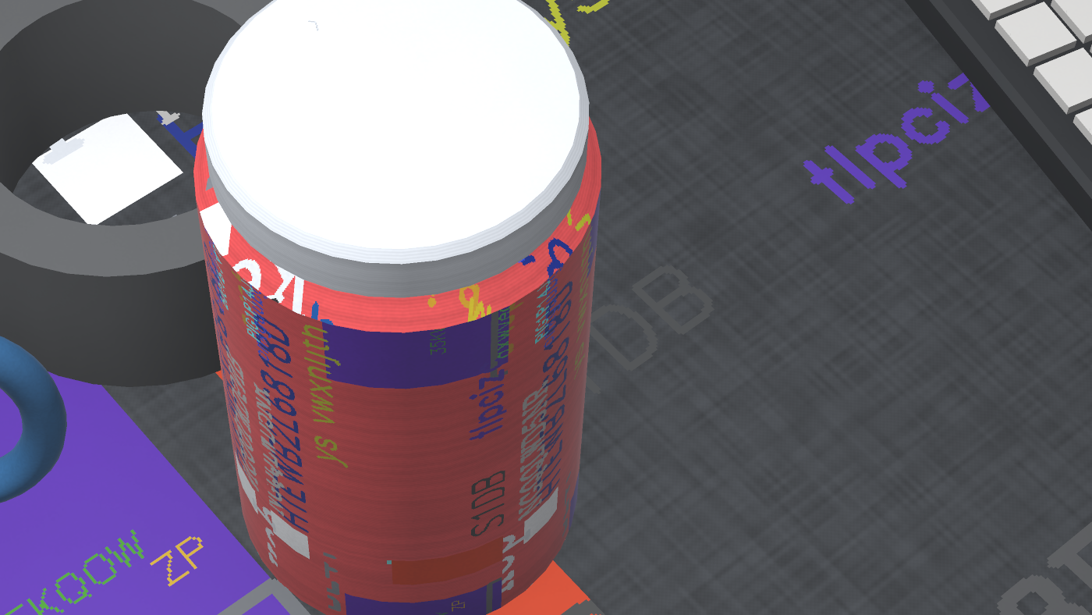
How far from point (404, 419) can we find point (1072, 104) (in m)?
0.248

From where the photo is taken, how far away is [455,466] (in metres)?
0.508

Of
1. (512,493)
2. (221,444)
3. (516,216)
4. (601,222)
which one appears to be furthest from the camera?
(601,222)

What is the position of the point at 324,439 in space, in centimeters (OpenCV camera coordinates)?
(-4.6, 2.7, 50.1)

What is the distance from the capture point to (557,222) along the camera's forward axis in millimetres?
469

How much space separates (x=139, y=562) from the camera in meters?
0.581

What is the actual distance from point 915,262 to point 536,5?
13.5 centimetres

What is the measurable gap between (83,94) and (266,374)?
0.603ft

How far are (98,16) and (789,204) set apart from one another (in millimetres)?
191

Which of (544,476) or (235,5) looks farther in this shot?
(235,5)

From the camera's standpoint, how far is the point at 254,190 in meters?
0.457

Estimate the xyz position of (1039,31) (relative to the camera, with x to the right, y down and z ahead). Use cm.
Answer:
(13.7, -7.7, 66.6)

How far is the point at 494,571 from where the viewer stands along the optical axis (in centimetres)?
55.4

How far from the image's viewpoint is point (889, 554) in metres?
0.588

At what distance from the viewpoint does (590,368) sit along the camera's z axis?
61.7 cm

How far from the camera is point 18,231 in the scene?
57.8 cm

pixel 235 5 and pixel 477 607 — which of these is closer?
pixel 477 607
